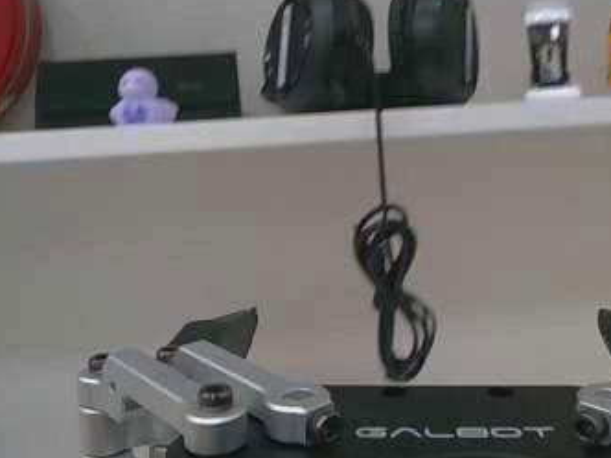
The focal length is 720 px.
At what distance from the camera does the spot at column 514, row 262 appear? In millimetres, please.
The camera is 728 mm from the spot at column 514, row 262.
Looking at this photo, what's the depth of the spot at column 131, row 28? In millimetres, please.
About 700 mm from the camera.
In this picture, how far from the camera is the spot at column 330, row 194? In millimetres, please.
That's 719 mm.
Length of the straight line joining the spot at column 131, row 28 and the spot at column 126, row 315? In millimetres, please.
Just about 276 mm.
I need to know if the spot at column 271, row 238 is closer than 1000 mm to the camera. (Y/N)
Y
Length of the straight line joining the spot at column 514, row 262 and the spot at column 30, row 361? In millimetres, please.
480 mm
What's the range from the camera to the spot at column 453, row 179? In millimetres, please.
About 718 mm.
